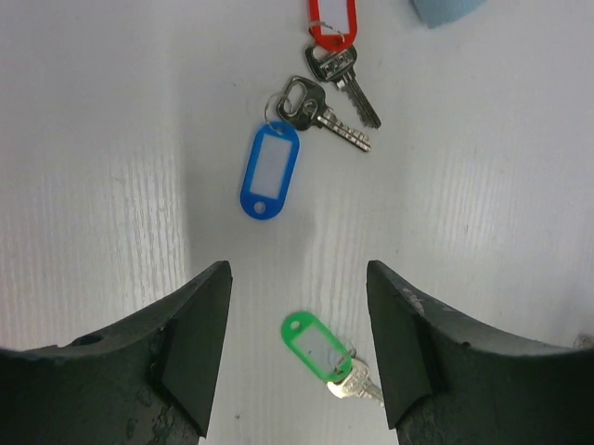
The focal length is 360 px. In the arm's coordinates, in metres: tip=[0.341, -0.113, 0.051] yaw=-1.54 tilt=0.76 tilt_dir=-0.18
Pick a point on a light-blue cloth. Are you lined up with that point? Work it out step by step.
Light-blue cloth: at (436, 13)
Where the gripper would land if it went straight down: (282, 248)
Error right in the image ≈ 0.071 m
Error up in the image ≈ 0.113 m
Image right, in the arm's axes = (cos(yaw), sin(yaw)) = (cos(-1.54), sin(-1.54)) = (0.031, -1.000)
Image up, in the arm's axes = (-sin(yaw), cos(yaw)) = (1.000, 0.031)
Move = error right * image right + error up * image up = 0.071 * (0.031, -1.000) + 0.113 * (1.000, 0.031) = (0.115, -0.067) m
Target = tip + move = (0.341, -0.113) + (0.115, -0.067) = (0.456, -0.180) m
Length of the move = sqrt(0.115^2 + (-0.067)^2) = 0.133 m
Lined up (within 0.02 m)? 0.133 >= 0.02, so no
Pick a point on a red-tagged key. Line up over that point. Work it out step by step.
Red-tagged key: at (332, 28)
Where the gripper would land if it went straight down: (282, 248)
Error right in the image ≈ 0.023 m
Error up in the image ≈ 0.107 m
Image right, in the arm's axes = (cos(yaw), sin(yaw)) = (cos(-1.54), sin(-1.54)) = (0.031, -1.000)
Image up, in the arm's axes = (-sin(yaw), cos(yaw)) = (1.000, 0.031)
Move = error right * image right + error up * image up = 0.023 * (0.031, -1.000) + 0.107 * (1.000, 0.031) = (0.108, -0.020) m
Target = tip + move = (0.341, -0.113) + (0.108, -0.020) = (0.449, -0.133) m
Length of the move = sqrt(0.108^2 + (-0.020)^2) = 0.110 m
Lined up before moving (within 0.02 m)? 0.110 >= 0.02, so no
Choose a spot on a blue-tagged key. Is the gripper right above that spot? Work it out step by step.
Blue-tagged key: at (275, 148)
Where the gripper would land if it went straight down: (282, 248)
Error right in the image ≈ -0.003 m
Error up in the image ≈ 0.051 m
Image right, in the arm's axes = (cos(yaw), sin(yaw)) = (cos(-1.54), sin(-1.54)) = (0.031, -1.000)
Image up, in the arm's axes = (-sin(yaw), cos(yaw)) = (1.000, 0.031)
Move = error right * image right + error up * image up = -0.003 * (0.031, -1.000) + 0.051 * (1.000, 0.031) = (0.051, 0.005) m
Target = tip + move = (0.341, -0.113) + (0.051, 0.005) = (0.392, -0.108) m
Length of the move = sqrt(0.051^2 + 0.005^2) = 0.051 m
Lined up (within 0.02 m)? 0.051 >= 0.02, so no
